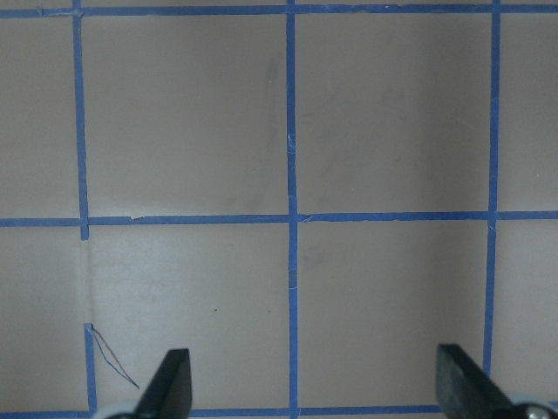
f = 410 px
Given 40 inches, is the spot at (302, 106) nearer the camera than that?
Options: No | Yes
Yes

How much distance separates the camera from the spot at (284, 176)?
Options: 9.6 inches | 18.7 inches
18.7 inches

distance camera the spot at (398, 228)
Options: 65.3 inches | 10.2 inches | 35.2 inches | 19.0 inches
19.0 inches

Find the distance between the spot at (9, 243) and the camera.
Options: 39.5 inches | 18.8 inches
18.8 inches

